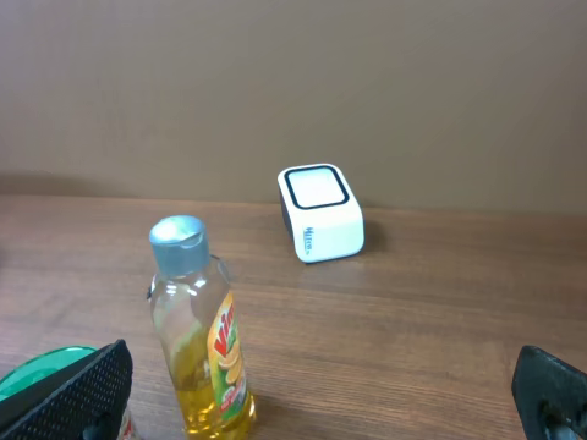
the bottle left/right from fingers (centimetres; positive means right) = -7.5
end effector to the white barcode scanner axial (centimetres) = 37.1
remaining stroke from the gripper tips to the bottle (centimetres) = 11.5
